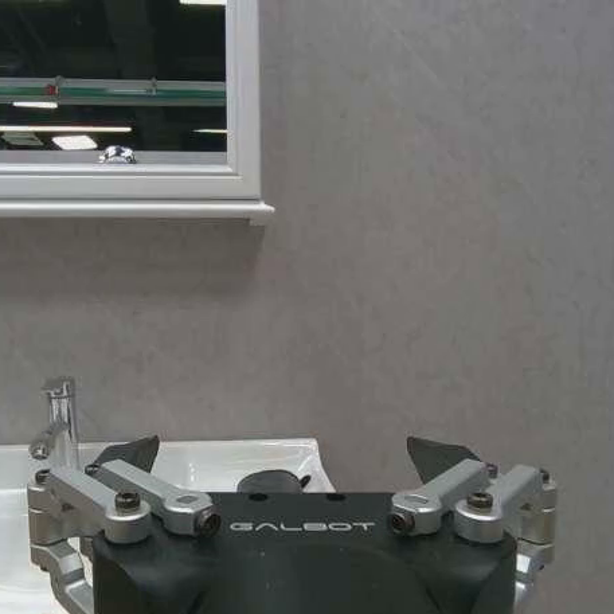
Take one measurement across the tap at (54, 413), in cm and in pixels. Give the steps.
True span ≈ 11.2 cm
Edge pixels: (54, 379), (54, 452)
Apparent span = 452 − 379 = 73 px
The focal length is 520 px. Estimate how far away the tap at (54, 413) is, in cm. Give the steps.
Distance from the camera = focal length × true span ÷ apparent span = 520 × 11.2 ÷ 73 = 79.8 cm
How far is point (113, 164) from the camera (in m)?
0.755
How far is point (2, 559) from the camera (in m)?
0.735
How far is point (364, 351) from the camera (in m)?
0.905
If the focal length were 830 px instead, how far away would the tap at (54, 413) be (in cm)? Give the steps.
Distance from the camera = focal length × true span ÷ apparent span = 830 × 11.2 ÷ 73 = 127.3 cm
